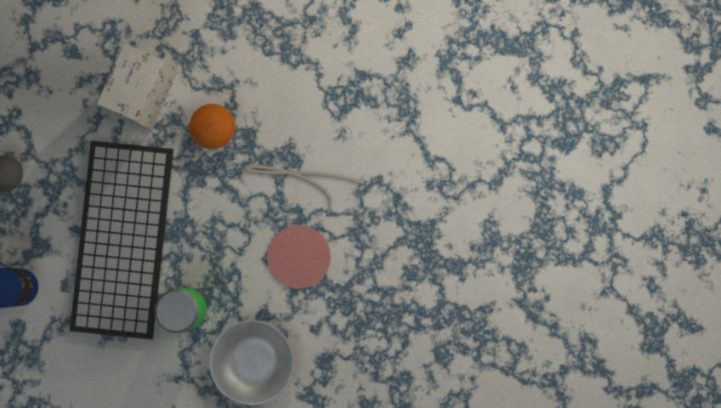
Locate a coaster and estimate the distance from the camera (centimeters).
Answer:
[298, 257], 228.1 centimeters

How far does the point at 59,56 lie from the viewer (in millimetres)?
2300

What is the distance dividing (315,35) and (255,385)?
1.839ft

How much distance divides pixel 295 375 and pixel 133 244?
32.7cm

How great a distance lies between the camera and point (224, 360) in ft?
7.439

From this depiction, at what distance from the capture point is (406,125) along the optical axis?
229.4 centimetres

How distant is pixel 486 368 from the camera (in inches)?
89.62

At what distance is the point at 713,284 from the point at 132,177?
0.929 m

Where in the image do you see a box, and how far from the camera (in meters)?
(137, 87), 2.135 meters

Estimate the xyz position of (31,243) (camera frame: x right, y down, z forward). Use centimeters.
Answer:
(-51.9, 6.2, 228.6)

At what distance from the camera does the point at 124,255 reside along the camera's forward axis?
2268 mm

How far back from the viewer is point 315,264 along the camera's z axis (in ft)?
7.480

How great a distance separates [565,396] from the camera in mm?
2274

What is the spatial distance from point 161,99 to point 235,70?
12.9 cm

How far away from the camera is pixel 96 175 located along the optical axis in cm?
227.4

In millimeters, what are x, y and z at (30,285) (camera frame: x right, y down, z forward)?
(-507, 125, 2225)

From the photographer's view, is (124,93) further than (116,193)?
No

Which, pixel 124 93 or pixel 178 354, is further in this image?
pixel 178 354
